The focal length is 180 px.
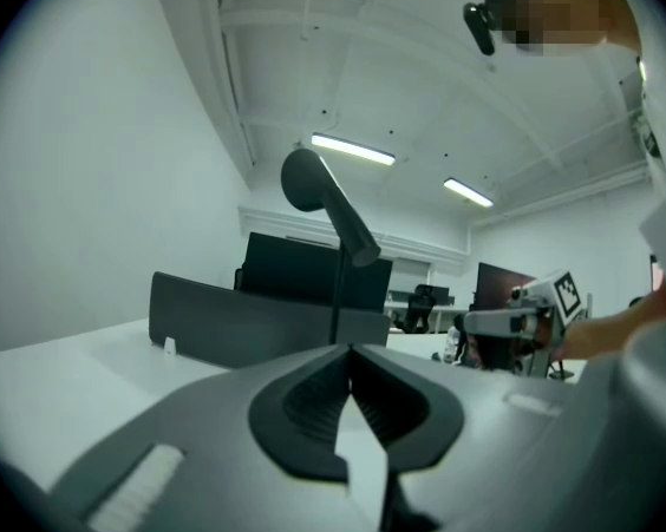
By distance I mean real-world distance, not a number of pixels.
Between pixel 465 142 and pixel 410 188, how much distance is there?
160.2cm

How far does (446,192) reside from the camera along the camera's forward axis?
11.264 feet

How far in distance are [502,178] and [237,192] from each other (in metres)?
5.060

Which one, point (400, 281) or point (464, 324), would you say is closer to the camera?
point (464, 324)

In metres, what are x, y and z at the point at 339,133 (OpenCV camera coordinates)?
(0.083, -2.275, 2.635)

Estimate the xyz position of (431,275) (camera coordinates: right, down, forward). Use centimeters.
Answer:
(253.3, 25.2, 419.1)

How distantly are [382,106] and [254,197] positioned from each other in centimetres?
280.3

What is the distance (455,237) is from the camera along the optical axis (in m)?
4.022

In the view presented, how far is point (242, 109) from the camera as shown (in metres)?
2.075

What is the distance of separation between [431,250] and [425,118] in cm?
274.2

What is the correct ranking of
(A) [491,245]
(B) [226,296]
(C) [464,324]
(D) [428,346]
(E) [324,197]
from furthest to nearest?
(A) [491,245] > (D) [428,346] > (B) [226,296] > (E) [324,197] > (C) [464,324]

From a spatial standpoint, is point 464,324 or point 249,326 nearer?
point 464,324

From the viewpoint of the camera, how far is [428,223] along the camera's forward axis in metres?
3.903

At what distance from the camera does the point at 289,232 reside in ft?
12.223

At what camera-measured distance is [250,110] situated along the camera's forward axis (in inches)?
83.76

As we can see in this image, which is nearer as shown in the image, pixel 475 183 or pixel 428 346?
pixel 428 346

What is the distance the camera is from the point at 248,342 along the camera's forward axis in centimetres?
51.1

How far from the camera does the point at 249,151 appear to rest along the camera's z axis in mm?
2936

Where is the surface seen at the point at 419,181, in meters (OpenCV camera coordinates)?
(1.834, -1.825, 3.322)

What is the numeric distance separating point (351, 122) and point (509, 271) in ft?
9.788

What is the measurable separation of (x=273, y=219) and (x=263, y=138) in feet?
5.157

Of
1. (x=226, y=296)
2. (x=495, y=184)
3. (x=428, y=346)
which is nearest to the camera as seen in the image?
(x=226, y=296)

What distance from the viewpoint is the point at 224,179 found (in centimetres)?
219.0
